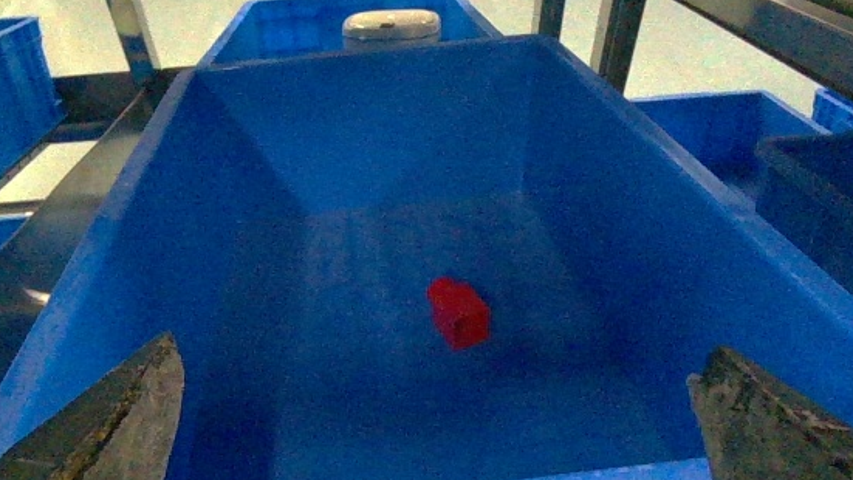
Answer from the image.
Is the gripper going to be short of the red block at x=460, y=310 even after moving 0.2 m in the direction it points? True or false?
True.
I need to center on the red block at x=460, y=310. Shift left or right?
Confirmed: right.
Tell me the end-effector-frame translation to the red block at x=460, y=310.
It's 0.045 m right, 0.232 m down and 0.302 m forward.
